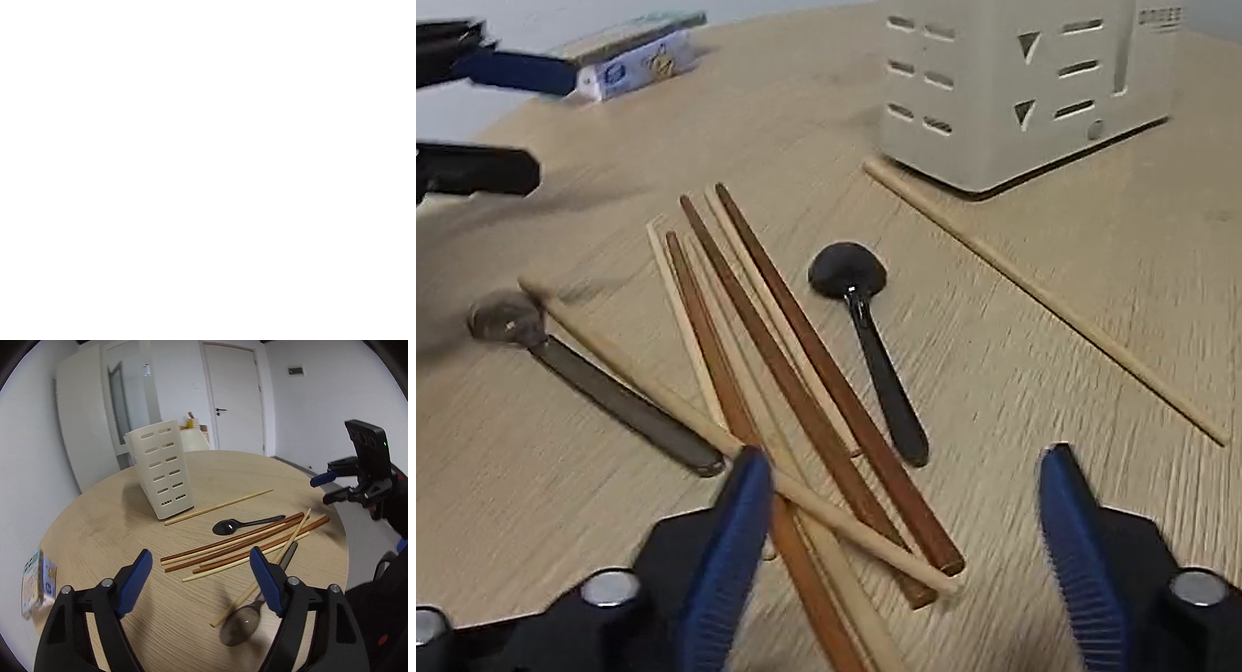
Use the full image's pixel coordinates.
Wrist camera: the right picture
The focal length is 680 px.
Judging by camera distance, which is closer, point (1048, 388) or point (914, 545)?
point (914, 545)

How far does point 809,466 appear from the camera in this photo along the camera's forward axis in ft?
0.680

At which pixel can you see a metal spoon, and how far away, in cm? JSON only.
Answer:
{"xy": [601, 379], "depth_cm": 24.4}

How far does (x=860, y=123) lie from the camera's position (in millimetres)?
428

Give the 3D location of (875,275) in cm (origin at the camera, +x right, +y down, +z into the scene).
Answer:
(1.9, -2.5, 27.9)

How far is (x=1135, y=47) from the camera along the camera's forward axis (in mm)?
346

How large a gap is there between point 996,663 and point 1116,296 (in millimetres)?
171

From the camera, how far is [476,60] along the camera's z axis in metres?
0.263

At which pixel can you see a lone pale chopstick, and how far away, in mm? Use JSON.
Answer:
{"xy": [1048, 297], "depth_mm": 263}

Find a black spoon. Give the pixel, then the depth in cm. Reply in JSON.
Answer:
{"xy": [871, 336], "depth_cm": 25.3}

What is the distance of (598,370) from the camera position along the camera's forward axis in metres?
0.249

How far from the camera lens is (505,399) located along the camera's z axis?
0.241 meters

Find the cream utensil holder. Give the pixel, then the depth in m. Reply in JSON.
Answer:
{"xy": [996, 29], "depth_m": 0.276}

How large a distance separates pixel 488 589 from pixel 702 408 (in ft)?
0.319

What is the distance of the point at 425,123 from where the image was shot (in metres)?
0.788

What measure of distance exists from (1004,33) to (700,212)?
17.6cm

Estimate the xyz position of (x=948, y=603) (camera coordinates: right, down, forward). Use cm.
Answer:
(3.0, 7.1, 16.7)

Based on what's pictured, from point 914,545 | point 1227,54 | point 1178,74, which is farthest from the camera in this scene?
point 1227,54

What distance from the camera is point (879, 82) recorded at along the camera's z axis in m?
0.494

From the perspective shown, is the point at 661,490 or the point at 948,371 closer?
the point at 661,490
